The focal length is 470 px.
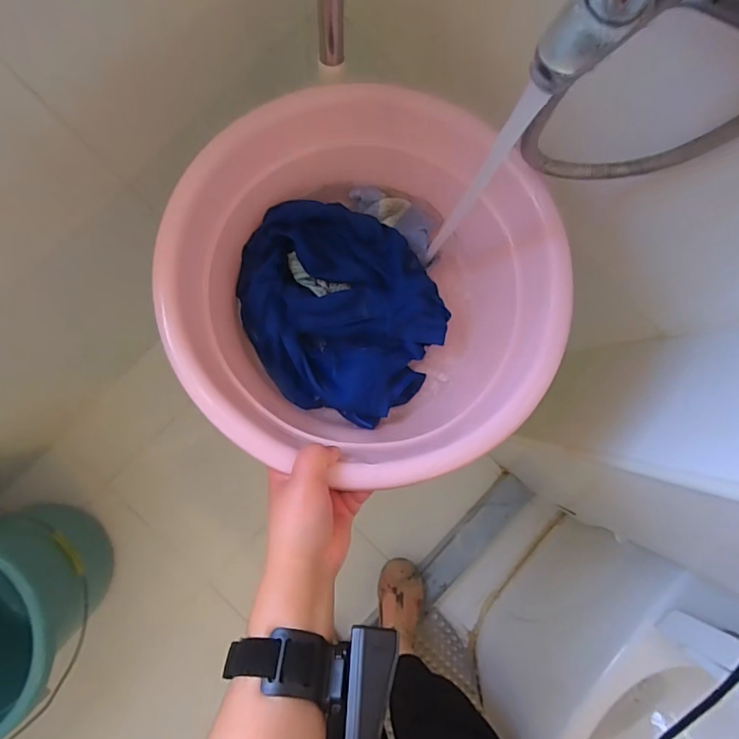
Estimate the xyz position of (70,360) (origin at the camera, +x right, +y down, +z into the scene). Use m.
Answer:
(-0.589, -0.018, 0.935)

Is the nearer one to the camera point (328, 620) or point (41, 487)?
point (328, 620)

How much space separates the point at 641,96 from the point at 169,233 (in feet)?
1.355

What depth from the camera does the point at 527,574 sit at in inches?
39.07

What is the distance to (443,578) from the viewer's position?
1000mm

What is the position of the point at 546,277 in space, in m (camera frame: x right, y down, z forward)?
(0.154, -0.080, 0.413)

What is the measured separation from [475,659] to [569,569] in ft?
1.074

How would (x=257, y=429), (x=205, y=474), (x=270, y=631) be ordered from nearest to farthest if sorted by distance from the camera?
(x=270, y=631) < (x=257, y=429) < (x=205, y=474)

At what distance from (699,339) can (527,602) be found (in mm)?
679

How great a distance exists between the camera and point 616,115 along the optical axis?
42.8cm

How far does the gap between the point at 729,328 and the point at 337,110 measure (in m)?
0.410

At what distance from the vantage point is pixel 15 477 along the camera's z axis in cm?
94.6

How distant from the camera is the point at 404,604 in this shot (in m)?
0.948

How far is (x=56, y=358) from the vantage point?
0.909m

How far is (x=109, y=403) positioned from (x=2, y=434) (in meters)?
0.196

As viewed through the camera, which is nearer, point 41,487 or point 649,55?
point 649,55

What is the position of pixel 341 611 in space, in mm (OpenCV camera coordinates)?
(-57, 497, 973)

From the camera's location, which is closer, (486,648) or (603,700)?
(603,700)

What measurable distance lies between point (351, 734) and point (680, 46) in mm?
537

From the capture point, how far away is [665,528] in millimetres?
674

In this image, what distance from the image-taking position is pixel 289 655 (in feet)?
0.929

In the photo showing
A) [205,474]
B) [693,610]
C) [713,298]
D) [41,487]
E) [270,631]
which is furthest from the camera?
[205,474]

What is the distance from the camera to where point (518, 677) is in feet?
2.889
